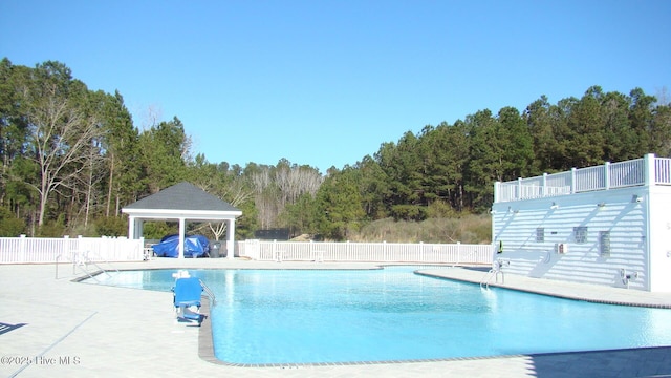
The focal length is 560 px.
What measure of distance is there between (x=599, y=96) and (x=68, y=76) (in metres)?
44.0

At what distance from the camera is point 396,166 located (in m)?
52.3

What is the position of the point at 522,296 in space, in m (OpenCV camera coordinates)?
(5.12, 2.94, 15.44)

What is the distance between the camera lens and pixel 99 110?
3988cm

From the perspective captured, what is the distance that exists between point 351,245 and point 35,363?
23.7 meters

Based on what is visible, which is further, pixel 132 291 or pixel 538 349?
pixel 132 291

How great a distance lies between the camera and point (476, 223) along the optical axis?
124ft

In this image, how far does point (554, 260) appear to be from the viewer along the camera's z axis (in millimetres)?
19047

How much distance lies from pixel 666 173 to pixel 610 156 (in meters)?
24.4

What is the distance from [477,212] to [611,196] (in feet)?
93.6

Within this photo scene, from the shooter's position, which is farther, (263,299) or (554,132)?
(554,132)

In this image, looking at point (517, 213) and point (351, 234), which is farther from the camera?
point (351, 234)

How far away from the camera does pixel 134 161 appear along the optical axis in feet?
125

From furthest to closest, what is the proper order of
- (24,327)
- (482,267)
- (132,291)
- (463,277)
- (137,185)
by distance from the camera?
1. (137,185)
2. (482,267)
3. (463,277)
4. (132,291)
5. (24,327)

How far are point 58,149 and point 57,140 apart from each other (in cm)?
66

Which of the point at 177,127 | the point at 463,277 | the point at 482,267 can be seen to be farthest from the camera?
the point at 177,127

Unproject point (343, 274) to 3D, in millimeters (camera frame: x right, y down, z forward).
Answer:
(320, 3473, 22938)

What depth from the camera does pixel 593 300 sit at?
1352 cm

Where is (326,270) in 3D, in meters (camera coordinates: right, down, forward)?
(-0.38, 3.47, 24.12)

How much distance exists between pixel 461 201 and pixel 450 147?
4.69m

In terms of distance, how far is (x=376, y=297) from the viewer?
15352mm

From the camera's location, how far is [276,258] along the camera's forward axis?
28.9 m

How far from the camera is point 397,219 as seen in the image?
161ft
